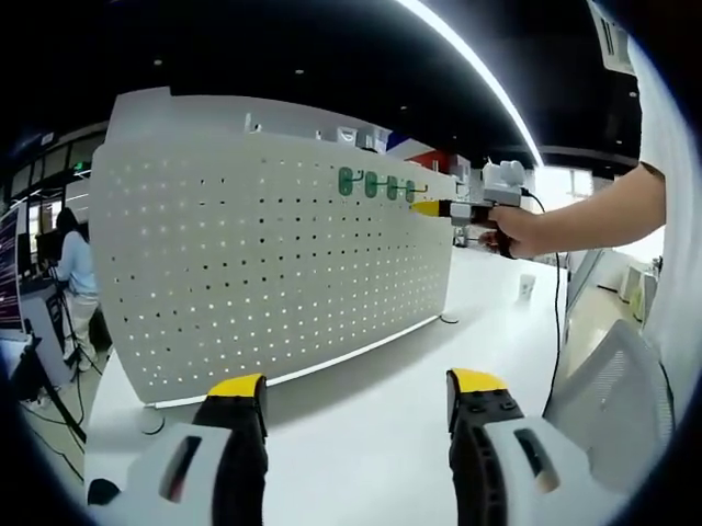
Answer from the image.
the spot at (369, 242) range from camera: 39.3 cm.
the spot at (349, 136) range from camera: 251.1 cm.
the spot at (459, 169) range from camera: 439.3 cm.
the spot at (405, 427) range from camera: 25.5 cm.
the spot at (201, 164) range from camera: 21.0 cm.
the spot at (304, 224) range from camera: 31.3 cm.
